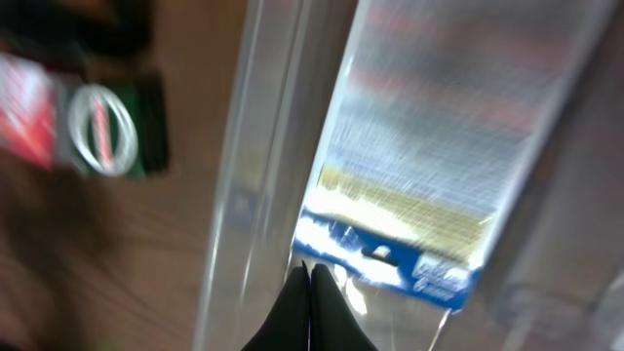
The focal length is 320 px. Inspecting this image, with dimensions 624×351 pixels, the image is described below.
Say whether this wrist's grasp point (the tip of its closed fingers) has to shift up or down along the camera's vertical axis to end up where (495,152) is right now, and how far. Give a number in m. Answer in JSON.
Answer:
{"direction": "up", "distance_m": 0.045}

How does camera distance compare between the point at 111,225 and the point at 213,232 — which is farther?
the point at 111,225

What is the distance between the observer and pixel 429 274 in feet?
0.528

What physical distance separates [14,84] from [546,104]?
1.058ft

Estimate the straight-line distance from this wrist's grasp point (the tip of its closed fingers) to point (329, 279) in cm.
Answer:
1.7

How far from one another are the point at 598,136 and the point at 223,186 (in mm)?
223

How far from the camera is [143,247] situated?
260 millimetres

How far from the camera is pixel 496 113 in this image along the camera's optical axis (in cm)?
14.3

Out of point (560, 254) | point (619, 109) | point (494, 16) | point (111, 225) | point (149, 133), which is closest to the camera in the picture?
point (494, 16)

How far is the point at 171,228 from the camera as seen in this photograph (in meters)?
0.249

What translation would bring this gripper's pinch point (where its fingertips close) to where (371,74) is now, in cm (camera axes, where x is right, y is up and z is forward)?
(2.9, 8.1, 5.1)

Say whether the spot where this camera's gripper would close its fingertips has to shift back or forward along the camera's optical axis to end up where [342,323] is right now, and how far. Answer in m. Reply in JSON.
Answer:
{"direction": "back", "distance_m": 0.033}

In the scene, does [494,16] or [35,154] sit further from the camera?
[35,154]

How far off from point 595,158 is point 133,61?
0.963 ft

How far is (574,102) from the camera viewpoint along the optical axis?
0.162m

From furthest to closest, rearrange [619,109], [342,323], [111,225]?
[111,225], [619,109], [342,323]

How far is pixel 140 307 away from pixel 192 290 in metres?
0.062

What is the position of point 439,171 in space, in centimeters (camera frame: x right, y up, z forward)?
(6.3, 0.1, 15.3)

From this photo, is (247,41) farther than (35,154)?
No

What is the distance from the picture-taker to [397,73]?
145 millimetres

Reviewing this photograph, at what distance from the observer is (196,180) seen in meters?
0.233

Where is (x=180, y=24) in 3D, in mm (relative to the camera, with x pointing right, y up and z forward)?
(-86, 100, 211)

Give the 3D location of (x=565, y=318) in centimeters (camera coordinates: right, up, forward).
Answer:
(15.1, -8.5, 18.4)

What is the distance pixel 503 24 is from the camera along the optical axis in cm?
13.4

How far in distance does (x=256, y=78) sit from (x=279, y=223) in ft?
0.325

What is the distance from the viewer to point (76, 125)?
0.730 feet

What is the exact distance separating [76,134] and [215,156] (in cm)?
10.2
